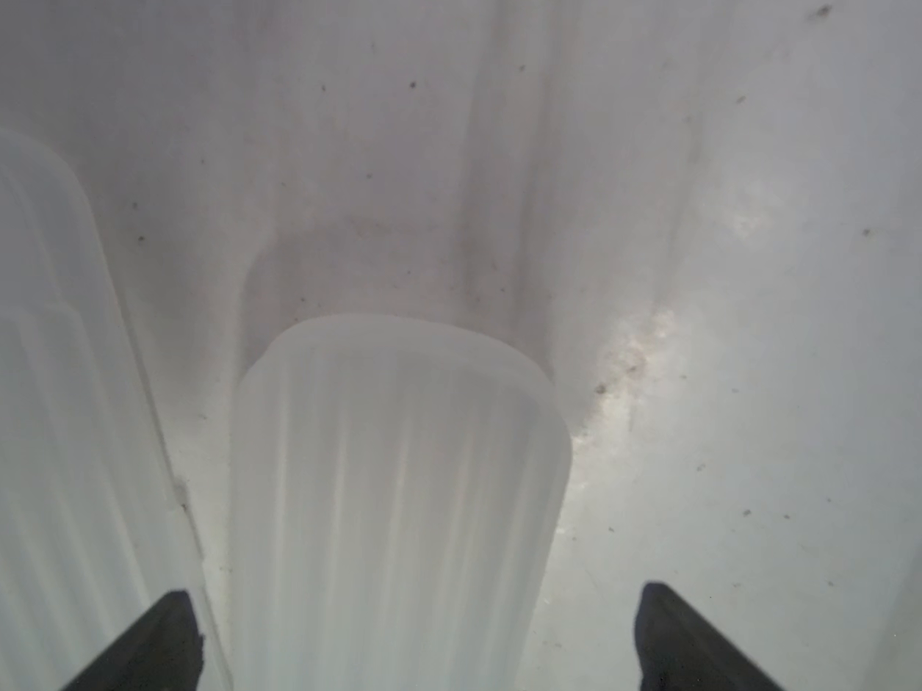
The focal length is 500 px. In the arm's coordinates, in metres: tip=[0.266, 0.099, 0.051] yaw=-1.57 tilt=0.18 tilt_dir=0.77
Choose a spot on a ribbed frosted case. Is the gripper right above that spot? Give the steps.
Ribbed frosted case: at (402, 443)
Spot straight below the gripper: (433, 481)
Gap right in the image: about -0.008 m
Gap up in the image: about 0.011 m
Image right, in the arm's axes = (cos(yaw), sin(yaw)) = (cos(-1.57), sin(-1.57)) = (0.001, -1.000)
Image up, in the arm's axes = (-sin(yaw), cos(yaw)) = (1.000, 0.001)
Move = gap right * image right + gap up * image up = -0.008 * (0.001, -1.000) + 0.011 * (1.000, 0.001) = (0.011, 0.008) m
Target = tip + move = (0.266, 0.099) + (0.011, 0.008) = (0.277, 0.107) m
Length of the move = sqrt(0.011^2 + 0.008^2) = 0.014 m
Lined up (within 0.02 m)? 0.014 < 0.02, so yes
